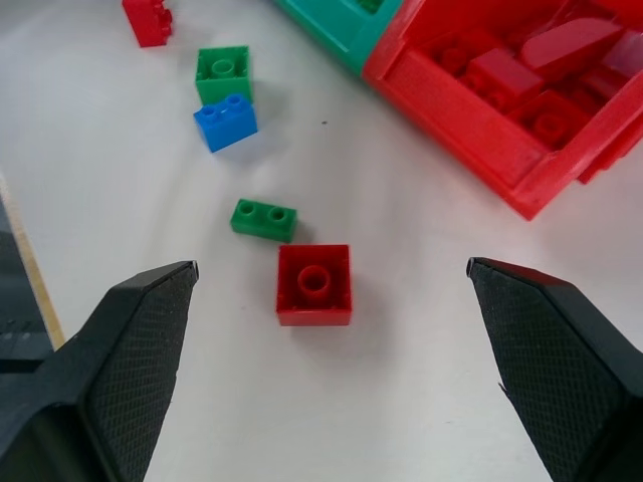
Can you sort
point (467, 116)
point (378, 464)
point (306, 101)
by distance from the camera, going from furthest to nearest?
1. point (306, 101)
2. point (467, 116)
3. point (378, 464)

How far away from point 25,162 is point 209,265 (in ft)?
0.47

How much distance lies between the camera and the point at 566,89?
224 mm

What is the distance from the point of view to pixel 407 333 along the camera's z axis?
7.16 inches

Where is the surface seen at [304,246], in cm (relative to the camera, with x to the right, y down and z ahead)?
(-0.5, 0.3, 17.4)

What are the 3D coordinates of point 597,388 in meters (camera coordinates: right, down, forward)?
(0.043, 0.023, 0.060)

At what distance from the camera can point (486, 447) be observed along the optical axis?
0.16m

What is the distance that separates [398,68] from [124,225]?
17.7 cm

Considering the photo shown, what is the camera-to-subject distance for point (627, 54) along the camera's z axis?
0.23 m

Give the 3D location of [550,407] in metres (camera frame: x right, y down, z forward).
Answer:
(0.042, 0.030, 0.071)

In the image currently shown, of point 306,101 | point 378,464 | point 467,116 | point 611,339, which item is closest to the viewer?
point 611,339

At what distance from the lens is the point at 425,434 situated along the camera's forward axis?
0.16 meters

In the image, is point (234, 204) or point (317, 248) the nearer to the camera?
point (317, 248)

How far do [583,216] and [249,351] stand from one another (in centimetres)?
18.3

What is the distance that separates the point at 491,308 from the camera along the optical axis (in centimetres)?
9.4

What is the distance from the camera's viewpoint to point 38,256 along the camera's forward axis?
0.21 meters

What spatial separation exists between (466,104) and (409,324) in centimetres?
11.9

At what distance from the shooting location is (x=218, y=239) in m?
0.21

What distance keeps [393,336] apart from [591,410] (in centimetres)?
12.2

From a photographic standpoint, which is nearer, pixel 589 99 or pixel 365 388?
pixel 365 388

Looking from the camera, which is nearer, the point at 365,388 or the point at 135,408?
the point at 135,408

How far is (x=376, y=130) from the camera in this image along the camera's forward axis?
0.801 feet

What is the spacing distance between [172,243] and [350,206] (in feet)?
0.32
